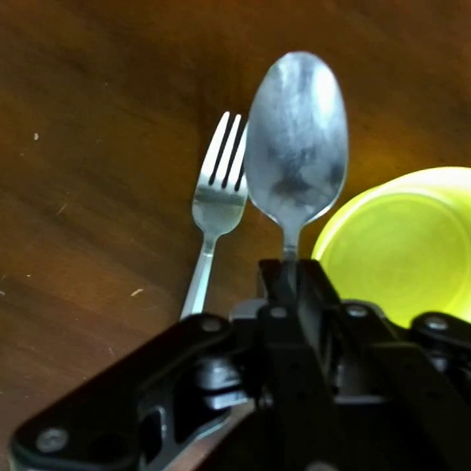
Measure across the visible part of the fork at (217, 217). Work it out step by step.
Physical span ≈ 2.6 cm
Edge pixels: (192, 210), (238, 223)
Span in the image = √((238 − 192)² + (223 − 210)²) = 48 px
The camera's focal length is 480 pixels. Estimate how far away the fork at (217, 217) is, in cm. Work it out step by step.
Depth = focal length × physical span / span in the image = 480 × 2.6 / 48 = 26.0 cm
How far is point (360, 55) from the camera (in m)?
0.24
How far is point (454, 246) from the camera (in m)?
0.27
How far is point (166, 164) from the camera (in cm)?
25.3
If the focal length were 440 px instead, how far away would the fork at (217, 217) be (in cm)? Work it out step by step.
Depth = focal length × physical span / span in the image = 440 × 2.6 / 48 = 23.8 cm
